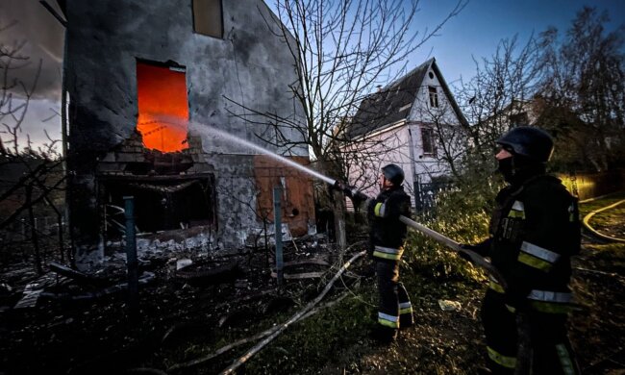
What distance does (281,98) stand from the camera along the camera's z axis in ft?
32.4

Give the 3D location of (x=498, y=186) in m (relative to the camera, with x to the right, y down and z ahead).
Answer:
(4.82, -0.04, 6.51)

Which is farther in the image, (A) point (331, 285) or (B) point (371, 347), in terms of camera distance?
(A) point (331, 285)

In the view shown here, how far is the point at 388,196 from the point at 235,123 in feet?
23.9

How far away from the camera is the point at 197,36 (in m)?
8.66

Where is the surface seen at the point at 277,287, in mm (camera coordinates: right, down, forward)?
(-685, 1962, 4906)

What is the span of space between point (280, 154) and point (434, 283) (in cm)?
686

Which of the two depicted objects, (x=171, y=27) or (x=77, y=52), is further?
(x=171, y=27)

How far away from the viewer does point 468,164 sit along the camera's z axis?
7.67 meters

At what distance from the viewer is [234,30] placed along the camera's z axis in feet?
30.3

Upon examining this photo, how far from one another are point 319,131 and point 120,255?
6826 mm

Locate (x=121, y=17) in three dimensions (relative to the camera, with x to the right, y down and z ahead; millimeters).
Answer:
(-5743, -5107, 7559)

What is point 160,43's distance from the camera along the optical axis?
808 centimetres

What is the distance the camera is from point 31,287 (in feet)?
18.7

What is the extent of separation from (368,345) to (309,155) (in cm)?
792

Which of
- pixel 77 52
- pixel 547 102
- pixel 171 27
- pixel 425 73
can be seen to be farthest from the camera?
pixel 425 73

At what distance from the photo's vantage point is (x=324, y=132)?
416 centimetres

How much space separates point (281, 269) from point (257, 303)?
2.90ft

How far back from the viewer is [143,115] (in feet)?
43.0

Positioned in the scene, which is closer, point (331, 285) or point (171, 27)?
point (331, 285)

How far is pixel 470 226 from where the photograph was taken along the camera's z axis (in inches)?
204

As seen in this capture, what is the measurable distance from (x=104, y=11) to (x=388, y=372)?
10.9 meters

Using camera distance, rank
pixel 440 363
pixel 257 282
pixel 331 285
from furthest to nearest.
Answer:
pixel 257 282 > pixel 331 285 > pixel 440 363
